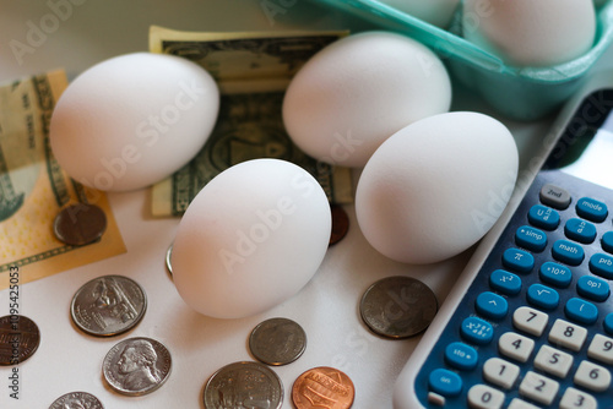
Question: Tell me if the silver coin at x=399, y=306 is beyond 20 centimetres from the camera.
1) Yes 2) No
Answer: 1

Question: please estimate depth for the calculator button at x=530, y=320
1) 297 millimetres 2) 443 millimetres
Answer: 1

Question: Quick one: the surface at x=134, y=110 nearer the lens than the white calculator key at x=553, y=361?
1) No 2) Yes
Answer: 1

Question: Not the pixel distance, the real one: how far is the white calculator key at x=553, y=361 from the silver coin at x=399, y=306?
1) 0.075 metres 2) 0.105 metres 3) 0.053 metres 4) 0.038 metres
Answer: 3

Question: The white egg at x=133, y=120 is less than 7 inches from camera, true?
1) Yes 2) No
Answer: 2

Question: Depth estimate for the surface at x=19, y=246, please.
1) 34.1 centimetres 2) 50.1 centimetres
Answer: 1

